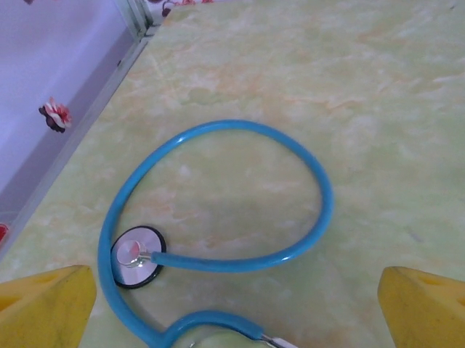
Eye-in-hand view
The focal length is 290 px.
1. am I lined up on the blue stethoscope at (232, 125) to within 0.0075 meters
Nope.
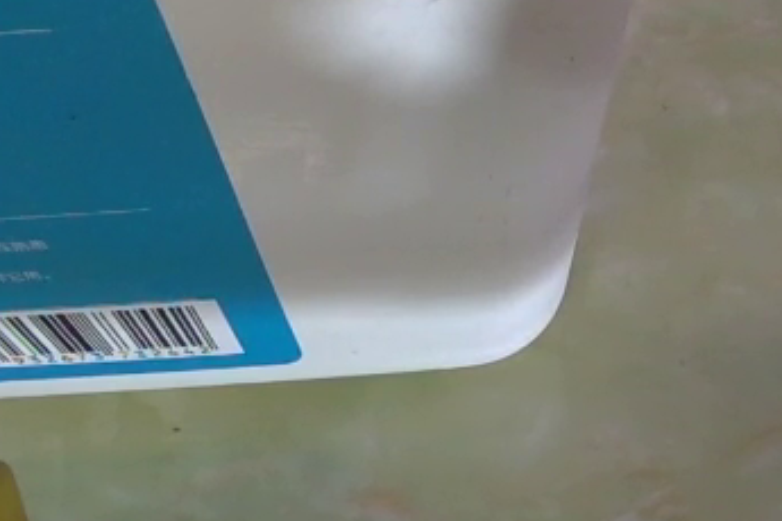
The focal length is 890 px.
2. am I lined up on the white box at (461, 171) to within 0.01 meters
Nope.
